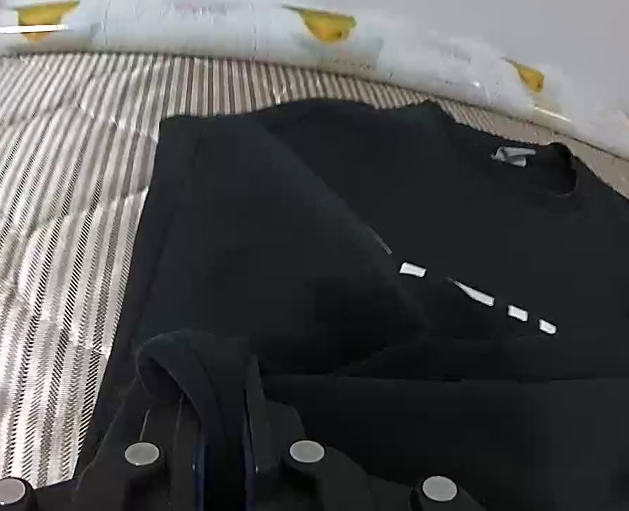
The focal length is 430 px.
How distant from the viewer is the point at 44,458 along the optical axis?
12.6 centimetres

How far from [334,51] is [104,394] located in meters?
0.314

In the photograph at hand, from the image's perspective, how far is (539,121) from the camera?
16.28 inches

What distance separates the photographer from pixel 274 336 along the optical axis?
0.512 feet

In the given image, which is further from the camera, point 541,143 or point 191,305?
point 541,143

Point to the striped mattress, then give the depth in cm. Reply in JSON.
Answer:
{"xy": [1, 263], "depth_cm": 16.8}

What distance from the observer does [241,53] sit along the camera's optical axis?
32.1cm

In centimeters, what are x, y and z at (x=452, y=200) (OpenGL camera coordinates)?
(9.0, 3.5, -26.6)

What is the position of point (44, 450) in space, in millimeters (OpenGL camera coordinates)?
(-100, -78, -128)

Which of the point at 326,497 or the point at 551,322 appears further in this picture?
the point at 551,322

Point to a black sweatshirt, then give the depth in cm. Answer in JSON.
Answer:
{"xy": [436, 249], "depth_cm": 23.5}

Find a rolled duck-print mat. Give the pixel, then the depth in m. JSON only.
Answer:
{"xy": [295, 31], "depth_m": 0.323}

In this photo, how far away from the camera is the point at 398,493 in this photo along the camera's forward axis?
2.92 inches

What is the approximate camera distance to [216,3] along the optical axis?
0.316 metres

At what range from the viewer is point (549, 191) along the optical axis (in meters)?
0.313

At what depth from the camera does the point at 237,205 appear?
178 mm

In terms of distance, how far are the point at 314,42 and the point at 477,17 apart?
201 mm

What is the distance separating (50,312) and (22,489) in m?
0.129

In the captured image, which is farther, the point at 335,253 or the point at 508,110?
the point at 508,110

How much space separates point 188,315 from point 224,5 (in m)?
0.287
